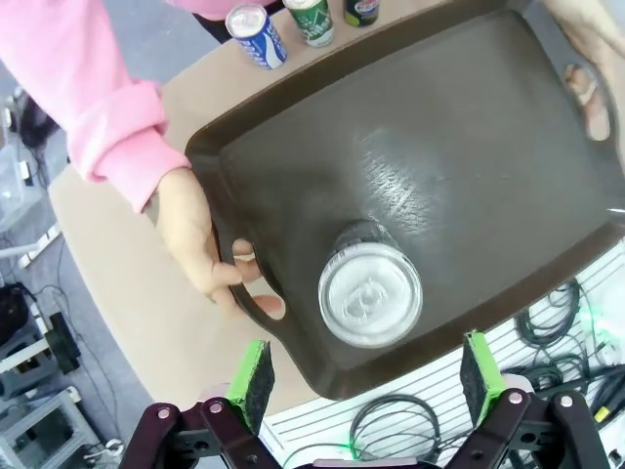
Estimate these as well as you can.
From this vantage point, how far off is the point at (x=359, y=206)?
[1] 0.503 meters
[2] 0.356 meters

1

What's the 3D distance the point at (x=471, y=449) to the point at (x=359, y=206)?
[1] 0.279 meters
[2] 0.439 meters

2

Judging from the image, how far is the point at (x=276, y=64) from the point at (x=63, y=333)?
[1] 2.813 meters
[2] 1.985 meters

2

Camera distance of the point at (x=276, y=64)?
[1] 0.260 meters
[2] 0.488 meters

2

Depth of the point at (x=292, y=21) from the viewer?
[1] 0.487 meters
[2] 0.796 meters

1

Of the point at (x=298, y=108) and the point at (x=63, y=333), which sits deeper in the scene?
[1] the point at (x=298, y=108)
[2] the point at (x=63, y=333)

2

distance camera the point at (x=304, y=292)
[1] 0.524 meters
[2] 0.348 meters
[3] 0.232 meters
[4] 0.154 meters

1

